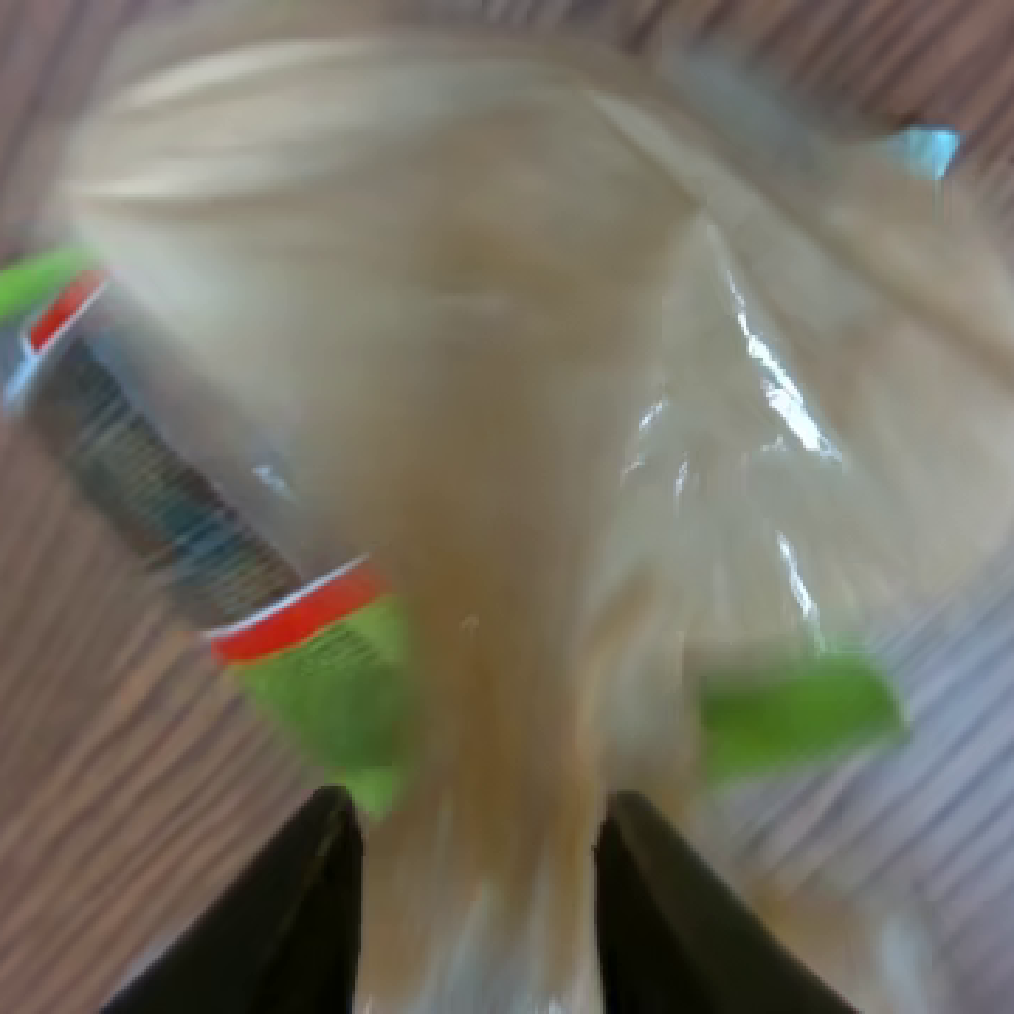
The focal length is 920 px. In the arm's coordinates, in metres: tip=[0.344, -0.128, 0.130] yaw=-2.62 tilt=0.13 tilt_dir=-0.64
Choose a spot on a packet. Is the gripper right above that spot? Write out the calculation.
Packet: at (539, 367)
Going straight down, the gripper lands at: (504, 485)
Offset right in the image ≈ 0.008 m
Offset up in the image ≈ 0.028 m
Image right, in the arm's axes = (cos(yaw), sin(yaw)) = (cos(-2.62), sin(-2.62)) = (-0.867, -0.498)
Image up, in the arm's axes = (-sin(yaw), cos(yaw)) = (0.498, -0.867)
Move = offset right × image right + offset up × image up = 0.008 × (-0.867, -0.498) + 0.028 × (0.498, -0.867) = (0.007, -0.028) m
Goal = tip + move = (0.344, -0.128) + (0.007, -0.028) = (0.351, -0.156) m
Distance to move = √(0.007² + (-0.028)²) = 0.029 m
Lined up (within 0.02 m)? 0.029 ≥ 0.02, so no
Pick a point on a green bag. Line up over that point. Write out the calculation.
Green bag: at (319, 677)
Going straight down, the gripper lands at: (504, 485)
Offset right in the image ≈ -0.047 m
Offset up in the image ≈ -0.053 m
Image right, in the arm's axes = (cos(yaw), sin(yaw)) = (cos(-2.62), sin(-2.62)) = (-0.867, -0.498)
Image up, in the arm's axes = (-sin(yaw), cos(yaw)) = (0.498, -0.867)
Move = offset right × image right + offset up × image up = -0.047 × (-0.867, -0.498) + (-0.053) × (0.498, -0.867) = (0.014, 0.069) m
Goal = tip + move = (0.344, -0.128) + (0.014, 0.069) = (0.358, -0.059) m
Distance to move = √(0.014² + 0.069²) = 0.070 m
Lined up already (within 0.02 m)? 0.070 ≥ 0.02, so no
